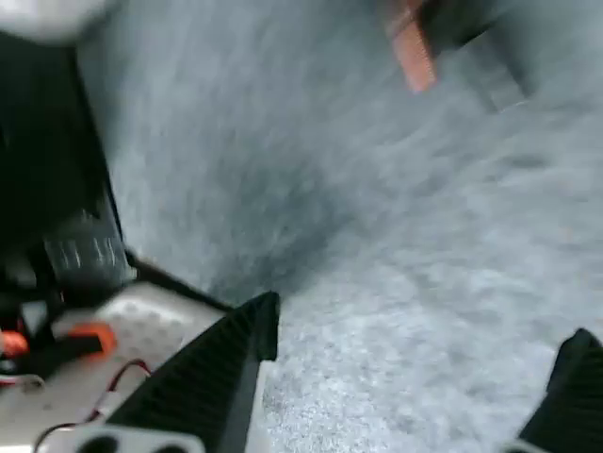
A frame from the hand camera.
Prompt: What's the distance to pixel (347, 355) from the camera position? (in centimeters) Leave out the unit.
Response: 23.3

Prompt: Nearer to camera: pixel (441, 400), or pixel (116, 58)?
Response: pixel (116, 58)

Prompt: Need depth of pixel (428, 286) from the camera. (in centimeters) Leave out the unit.
Response: 21.9

Prompt: How far would I have to move to get from pixel (536, 306) to pixel (347, 355) in a straight line? (in centimeters) Leave out the unit.
Response: 10.3

Prompt: I need to know: is pixel (536, 306) over 39 centimeters from the camera?
Response: no

Prompt: Estimate depth: pixel (508, 278). (in centimeters) Leave out the unit.
Response: 21.9

Prompt: Pixel (93, 346) closer than 11 centimeters to the lens?
Response: no

Prompt: what is distance between pixel (116, 58) and pixel (508, 278)
(in centimeters) Leave out the unit.
Response: 21.4

